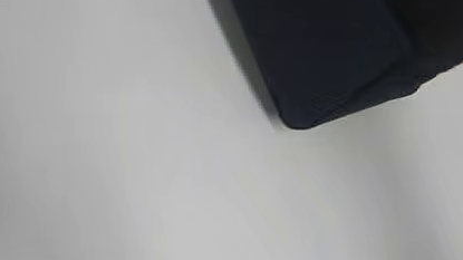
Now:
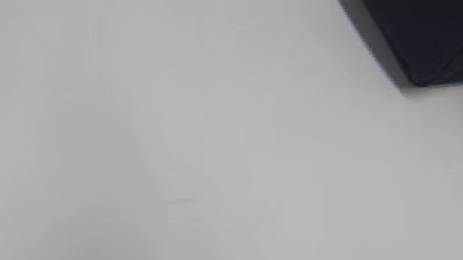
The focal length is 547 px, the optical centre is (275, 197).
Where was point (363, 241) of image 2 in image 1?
out of view
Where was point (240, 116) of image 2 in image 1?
[86, 171]
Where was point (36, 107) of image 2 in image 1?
out of view
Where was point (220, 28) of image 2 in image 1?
[48, 37]
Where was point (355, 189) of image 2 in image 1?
[221, 258]
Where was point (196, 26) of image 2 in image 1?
[15, 33]
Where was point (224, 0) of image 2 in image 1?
out of view
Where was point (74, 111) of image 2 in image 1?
out of view
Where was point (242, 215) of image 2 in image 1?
out of view
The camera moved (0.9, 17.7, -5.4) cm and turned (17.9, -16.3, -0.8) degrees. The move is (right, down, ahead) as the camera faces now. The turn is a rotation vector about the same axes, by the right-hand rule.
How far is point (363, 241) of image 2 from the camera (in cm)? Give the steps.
Match in image 1: out of view, so can't triangulate
Depth by eye ≈ 40.4 cm
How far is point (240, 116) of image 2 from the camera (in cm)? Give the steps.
Match in image 1: (86, 171)
Lens distortion: small
With the camera's turn undone = (86, 171) rotated by (-17.9, 16.3, 0.8) degrees = (246, 342)
Shift in y = 342 − 116 = 226 px
Pixels from centre = 342 − 197 = 145 px
Depth = (focal length × move down − pixels from centre × move ahead) ÷ shift = (547 × 17.7 − 145 × (-5.4)) ÷ 226 = (9681.9 − (-783)) ÷ 226 = 10464.9 ÷ 226 = 46.3 cm
